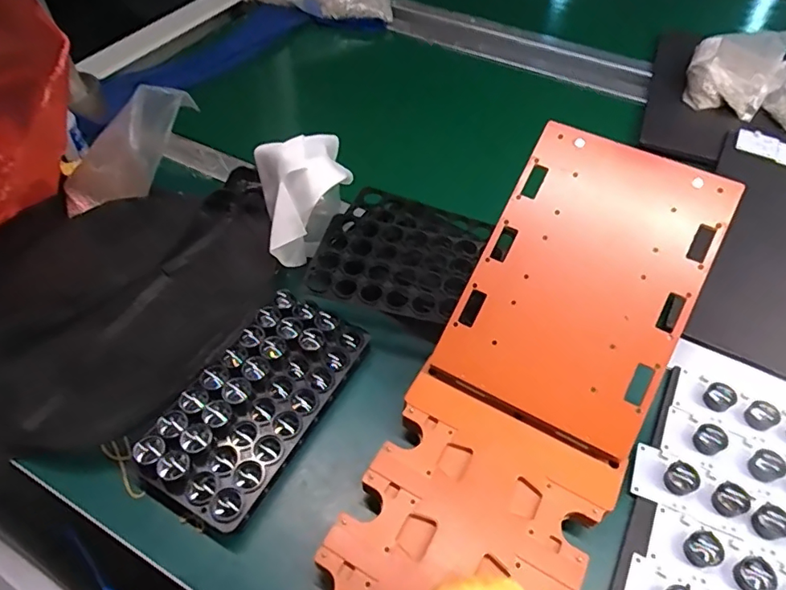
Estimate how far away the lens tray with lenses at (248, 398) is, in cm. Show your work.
Edges: (317, 307), (170, 507)
True span ≈ 20.8 cm
Span in the image = √((317 − 170)² + (507 − 307)²) = 248 px
Focal length ≈ 520 px
Distance from the camera = focal length × true span ÷ span in the image = 520 × 20.8 ÷ 248 = 43.6 cm
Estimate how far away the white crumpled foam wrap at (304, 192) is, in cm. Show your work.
Edges: (301, 134), (301, 265)
True span ≈ 12.8 cm
Span in the image = 265 − 134 = 131 px
Distance from the camera = focal length × true span ÷ span in the image = 520 × 12.8 ÷ 131 = 50.8 cm
